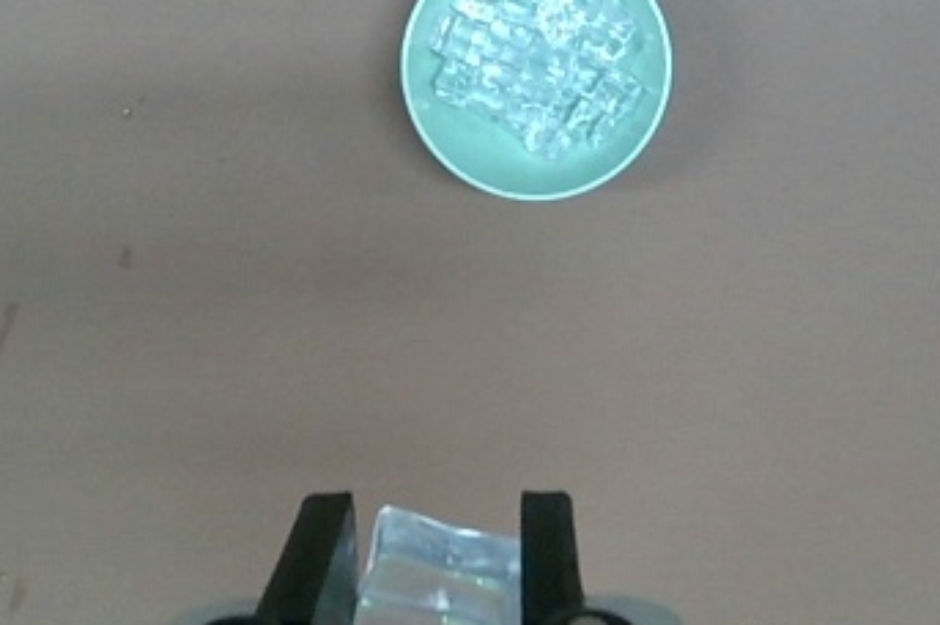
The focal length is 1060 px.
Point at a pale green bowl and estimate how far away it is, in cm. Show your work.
Pixel: (472, 146)
Endpoints: (401, 65), (670, 65)
Size in pixels = 670 - 401 = 269 px
Actual size ≈ 13.6 cm
Depth = focal length · actual size / size in pixels = 1060 · 13.6 / 269 = 53.6 cm
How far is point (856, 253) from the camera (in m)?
0.598
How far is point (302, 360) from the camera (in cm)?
62.0
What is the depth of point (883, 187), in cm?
59.0
